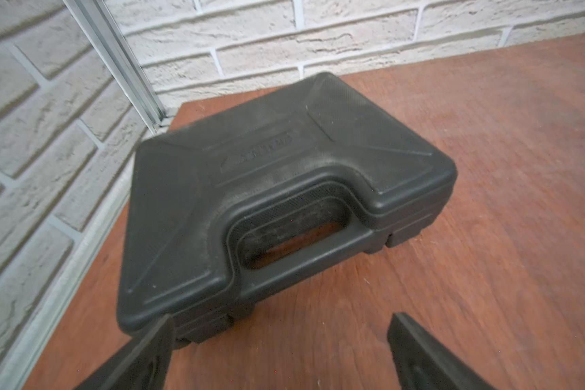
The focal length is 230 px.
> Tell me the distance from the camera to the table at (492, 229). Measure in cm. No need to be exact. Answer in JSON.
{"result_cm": 19}
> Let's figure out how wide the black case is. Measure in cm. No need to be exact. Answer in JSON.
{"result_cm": 23}
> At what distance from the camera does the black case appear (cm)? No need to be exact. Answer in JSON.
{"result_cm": 17}
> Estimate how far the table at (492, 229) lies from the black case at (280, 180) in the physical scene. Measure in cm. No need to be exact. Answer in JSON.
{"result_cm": 18}
